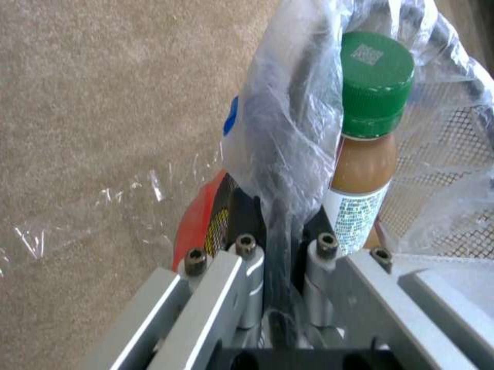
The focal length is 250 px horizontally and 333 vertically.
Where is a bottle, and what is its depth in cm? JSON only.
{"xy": [376, 63], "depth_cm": 13.8}
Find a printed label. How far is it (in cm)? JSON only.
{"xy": [364, 53], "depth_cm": 14.5}
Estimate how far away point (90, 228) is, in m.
0.388
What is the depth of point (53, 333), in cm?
35.7
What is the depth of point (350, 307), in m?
0.085
